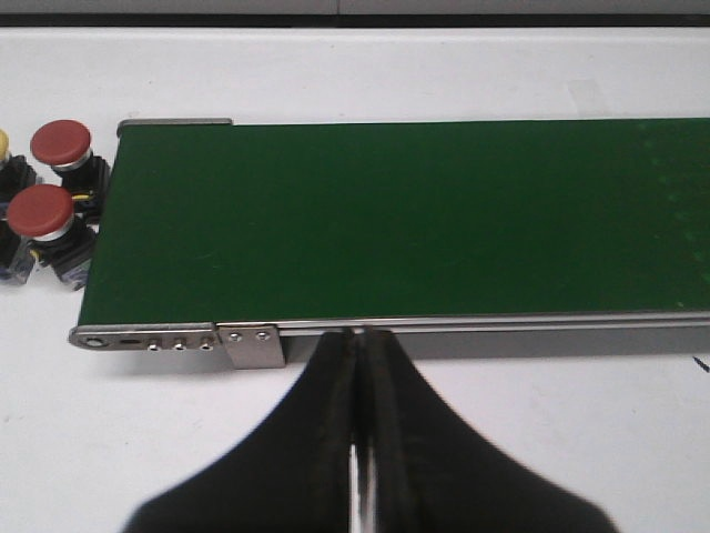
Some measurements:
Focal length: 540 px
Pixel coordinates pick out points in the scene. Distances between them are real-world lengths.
Operator: The spot at pixel 16,109 to the spot at pixel 182,297, how far?
Robot: 29.1 cm
Operator: The spot at pixel 37,30 to the spot at pixel 201,181, how far?
Robot: 31.5 cm
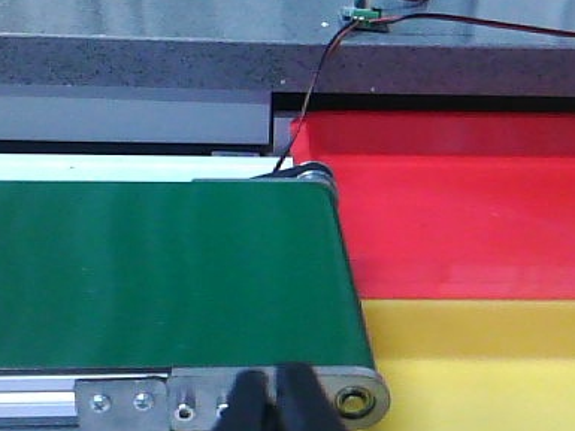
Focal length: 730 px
Operator: The spot at pixel 430,363 to the spot at pixel 73,246, how far?
Robot: 18.5 cm
Operator: The spot at pixel 359,419 to the spot at pixel 208,190, how far?
Robot: 15.9 cm
